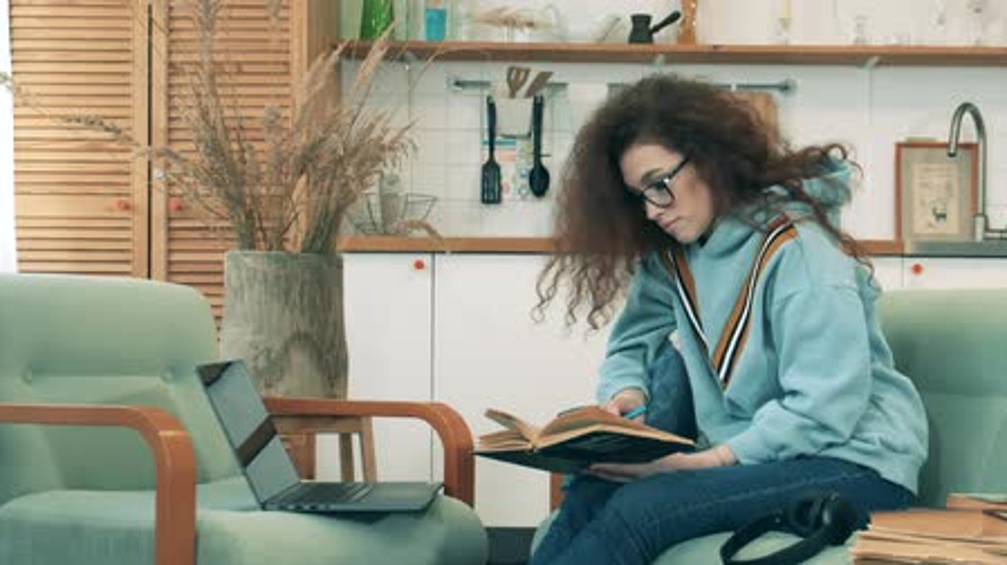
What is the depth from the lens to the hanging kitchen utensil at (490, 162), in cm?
518.0
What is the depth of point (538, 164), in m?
5.18
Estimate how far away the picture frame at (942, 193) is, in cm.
517.6
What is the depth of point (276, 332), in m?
3.46
